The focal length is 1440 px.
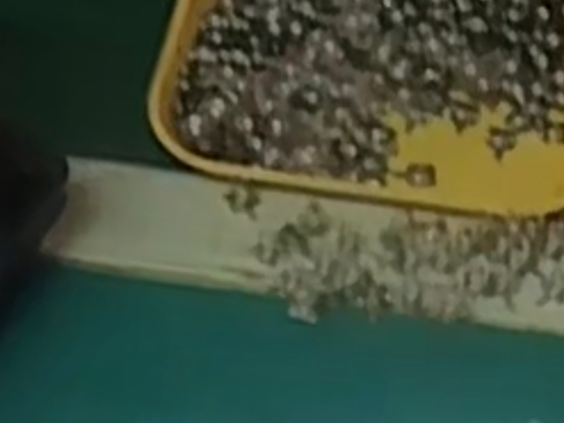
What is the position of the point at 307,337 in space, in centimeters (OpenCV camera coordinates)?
(0.7, 3.6, 41.8)

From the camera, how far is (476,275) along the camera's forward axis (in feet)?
1.411

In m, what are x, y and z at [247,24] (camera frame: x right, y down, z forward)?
(-0.012, -0.064, 0.495)

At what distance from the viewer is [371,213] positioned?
0.444 meters

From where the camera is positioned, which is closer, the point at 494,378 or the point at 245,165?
the point at 494,378

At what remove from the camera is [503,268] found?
431mm

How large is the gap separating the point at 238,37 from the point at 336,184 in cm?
6.9

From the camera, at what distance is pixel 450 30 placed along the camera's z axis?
19.61 inches

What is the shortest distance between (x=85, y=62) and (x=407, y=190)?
0.416 ft

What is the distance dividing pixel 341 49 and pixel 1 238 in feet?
0.454

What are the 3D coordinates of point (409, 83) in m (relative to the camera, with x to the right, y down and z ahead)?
(0.043, -0.043, 0.485)

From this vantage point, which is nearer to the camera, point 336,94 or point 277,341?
point 277,341

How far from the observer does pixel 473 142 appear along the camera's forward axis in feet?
1.548

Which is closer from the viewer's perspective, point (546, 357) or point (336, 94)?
point (546, 357)

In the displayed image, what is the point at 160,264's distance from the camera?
43.2cm

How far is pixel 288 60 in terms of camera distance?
1.598ft

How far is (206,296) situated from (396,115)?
0.097m

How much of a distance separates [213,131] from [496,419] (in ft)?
0.446

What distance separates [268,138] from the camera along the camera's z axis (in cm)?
46.7

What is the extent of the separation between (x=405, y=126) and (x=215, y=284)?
91mm

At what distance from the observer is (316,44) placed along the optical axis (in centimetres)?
49.3
